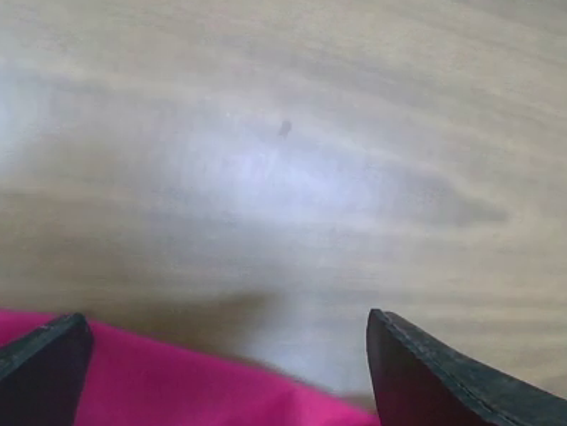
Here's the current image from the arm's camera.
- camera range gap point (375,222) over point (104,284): 36 mm
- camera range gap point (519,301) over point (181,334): 55 mm
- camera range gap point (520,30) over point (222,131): 44 mm
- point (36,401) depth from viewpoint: 112 mm
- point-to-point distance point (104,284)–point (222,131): 55 mm
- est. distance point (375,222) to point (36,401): 116 mm
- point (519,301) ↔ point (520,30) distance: 98 mm
